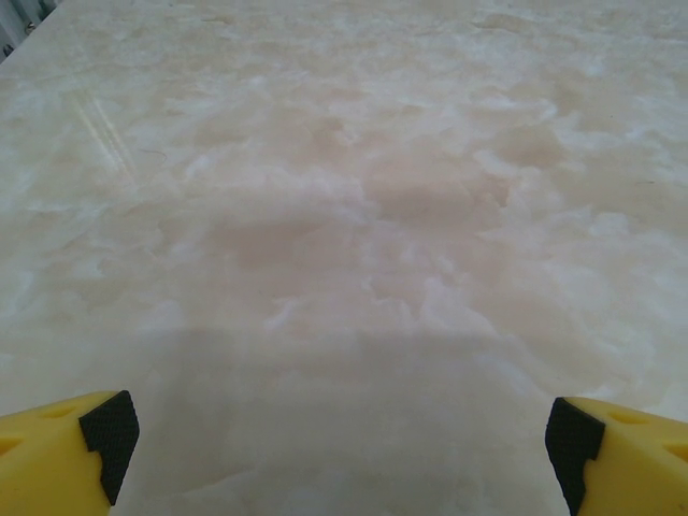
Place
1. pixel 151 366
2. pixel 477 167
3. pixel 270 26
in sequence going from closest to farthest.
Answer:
pixel 151 366 → pixel 477 167 → pixel 270 26

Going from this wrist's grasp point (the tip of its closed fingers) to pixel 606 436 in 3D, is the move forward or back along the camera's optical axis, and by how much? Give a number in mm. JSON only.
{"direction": "back", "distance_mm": 19}

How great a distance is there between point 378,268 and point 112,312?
113 millimetres

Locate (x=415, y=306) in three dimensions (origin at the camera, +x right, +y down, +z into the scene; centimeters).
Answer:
(3.2, 1.8, 17.1)

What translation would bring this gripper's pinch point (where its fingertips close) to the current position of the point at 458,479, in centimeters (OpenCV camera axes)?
(3.8, 3.5, 3.9)

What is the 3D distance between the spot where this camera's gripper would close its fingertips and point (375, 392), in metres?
0.059

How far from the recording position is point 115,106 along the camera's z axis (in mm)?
265

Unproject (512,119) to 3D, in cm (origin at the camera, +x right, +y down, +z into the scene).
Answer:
(10.1, -8.2, 24.2)

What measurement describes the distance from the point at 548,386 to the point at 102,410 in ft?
0.458

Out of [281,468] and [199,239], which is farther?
[199,239]

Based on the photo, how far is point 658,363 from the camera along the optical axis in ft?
0.502

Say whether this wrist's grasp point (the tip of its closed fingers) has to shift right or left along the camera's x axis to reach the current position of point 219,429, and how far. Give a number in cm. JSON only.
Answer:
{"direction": "left", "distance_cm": 4.1}

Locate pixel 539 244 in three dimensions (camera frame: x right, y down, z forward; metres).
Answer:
(0.090, -0.008, 0.187)

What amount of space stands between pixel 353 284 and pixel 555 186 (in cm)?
11.6

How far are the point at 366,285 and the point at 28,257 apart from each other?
15.6cm

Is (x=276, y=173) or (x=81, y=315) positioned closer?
(x=81, y=315)

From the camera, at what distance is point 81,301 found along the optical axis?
0.584 ft

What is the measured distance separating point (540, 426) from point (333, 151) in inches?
6.39

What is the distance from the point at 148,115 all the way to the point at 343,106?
0.392 ft

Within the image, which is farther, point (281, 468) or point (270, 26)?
point (270, 26)

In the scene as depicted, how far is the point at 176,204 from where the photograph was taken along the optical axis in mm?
210

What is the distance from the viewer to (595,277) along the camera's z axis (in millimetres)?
176

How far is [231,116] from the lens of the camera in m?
0.253

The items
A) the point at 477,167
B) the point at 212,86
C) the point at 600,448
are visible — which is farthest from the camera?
the point at 212,86

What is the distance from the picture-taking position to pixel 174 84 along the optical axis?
27.7cm

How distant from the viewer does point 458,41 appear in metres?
0.298

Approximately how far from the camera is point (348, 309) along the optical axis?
0.562 feet
